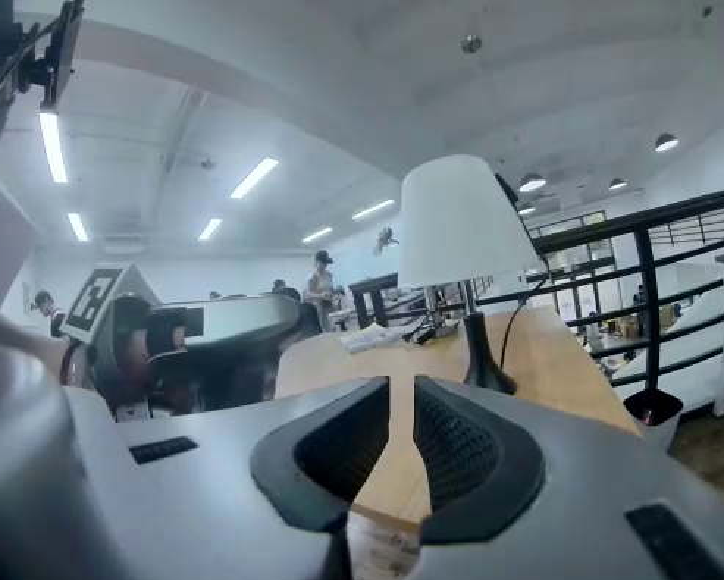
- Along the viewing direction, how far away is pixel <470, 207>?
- 23.7 centimeters.
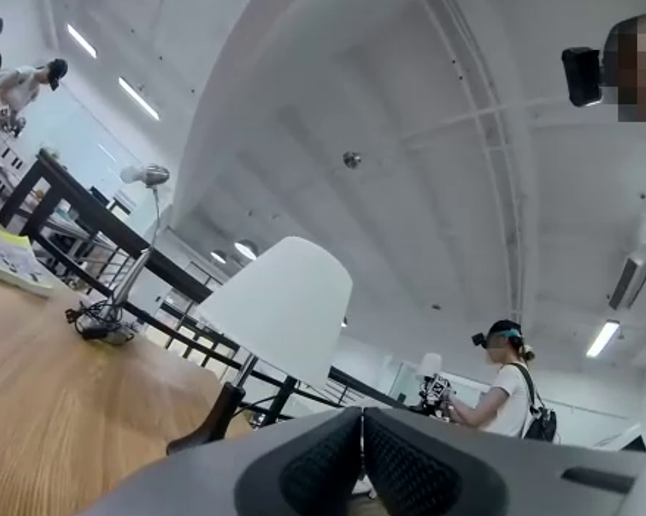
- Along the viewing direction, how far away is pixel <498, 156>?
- 180.1 centimeters.
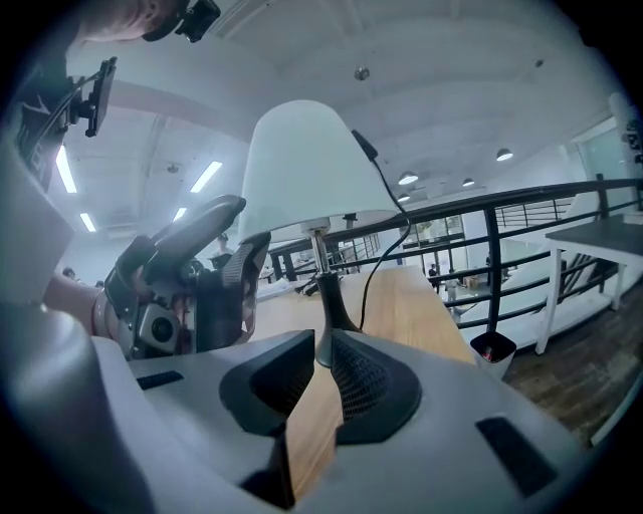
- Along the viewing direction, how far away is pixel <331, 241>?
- 98.4 centimeters.
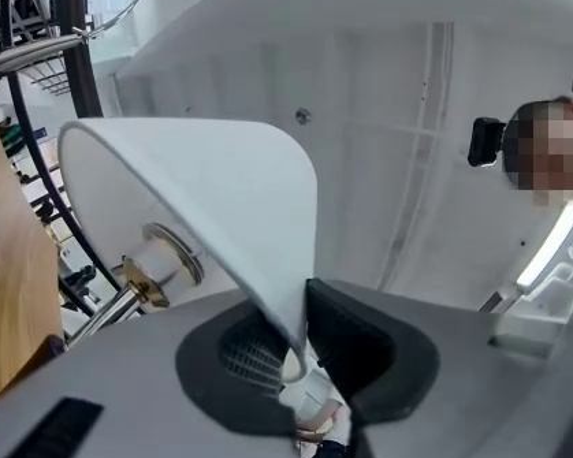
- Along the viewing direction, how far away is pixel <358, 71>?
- 187.3 centimeters.
